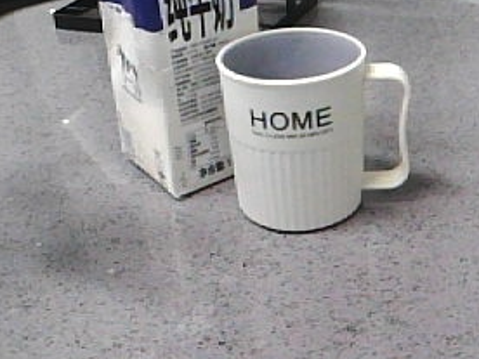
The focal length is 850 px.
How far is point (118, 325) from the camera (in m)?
0.420
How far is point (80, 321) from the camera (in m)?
0.425
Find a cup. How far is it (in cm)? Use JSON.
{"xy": [275, 89], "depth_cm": 41.6}
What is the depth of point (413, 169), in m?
0.532
